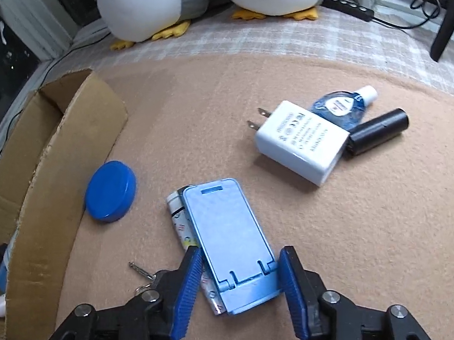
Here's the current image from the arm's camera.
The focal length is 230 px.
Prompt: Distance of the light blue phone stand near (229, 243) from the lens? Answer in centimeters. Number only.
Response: 12.4

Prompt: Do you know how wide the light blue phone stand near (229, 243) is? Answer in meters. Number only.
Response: 0.035

